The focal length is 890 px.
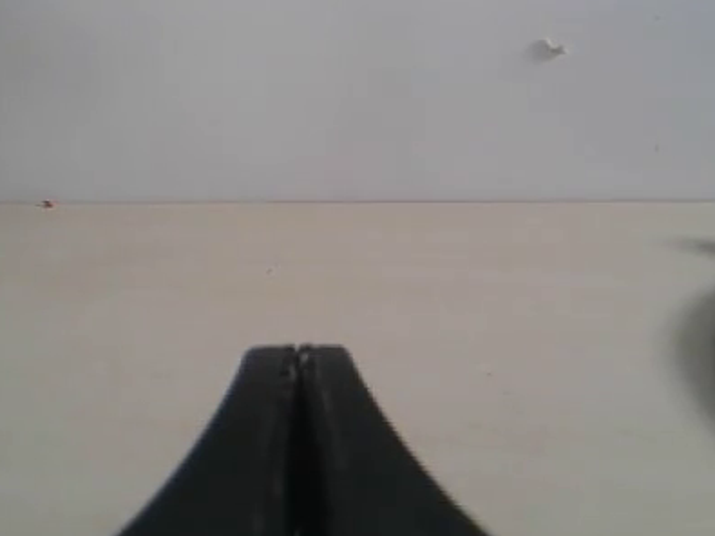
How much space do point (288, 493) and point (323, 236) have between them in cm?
58.0

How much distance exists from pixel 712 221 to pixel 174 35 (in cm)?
42.2

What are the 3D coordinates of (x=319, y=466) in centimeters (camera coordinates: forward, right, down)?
(9.0, -0.4, 1.9)

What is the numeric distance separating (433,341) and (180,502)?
47.2cm

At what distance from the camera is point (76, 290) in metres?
0.599

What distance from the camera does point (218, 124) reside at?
675mm

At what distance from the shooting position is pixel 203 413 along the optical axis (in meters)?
0.486

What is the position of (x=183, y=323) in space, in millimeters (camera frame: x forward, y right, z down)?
(565, -110, 35)

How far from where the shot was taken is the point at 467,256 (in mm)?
641

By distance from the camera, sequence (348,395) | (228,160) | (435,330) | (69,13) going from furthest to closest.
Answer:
(228,160) > (69,13) > (435,330) > (348,395)

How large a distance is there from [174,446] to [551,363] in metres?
0.217

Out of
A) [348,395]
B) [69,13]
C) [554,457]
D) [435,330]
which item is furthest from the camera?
[69,13]

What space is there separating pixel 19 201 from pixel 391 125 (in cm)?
31.2

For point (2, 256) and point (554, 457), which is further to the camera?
point (2, 256)

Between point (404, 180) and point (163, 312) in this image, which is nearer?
point (163, 312)

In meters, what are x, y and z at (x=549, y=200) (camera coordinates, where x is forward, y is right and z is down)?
(0.714, 0.150, -0.054)

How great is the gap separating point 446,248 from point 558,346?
13.5 centimetres

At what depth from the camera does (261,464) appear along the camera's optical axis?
8.7 centimetres

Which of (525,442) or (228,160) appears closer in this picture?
(525,442)

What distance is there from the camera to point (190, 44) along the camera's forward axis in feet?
2.096

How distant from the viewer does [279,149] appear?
0.688 m

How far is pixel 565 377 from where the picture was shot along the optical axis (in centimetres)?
51.6

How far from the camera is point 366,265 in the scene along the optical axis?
0.631 m
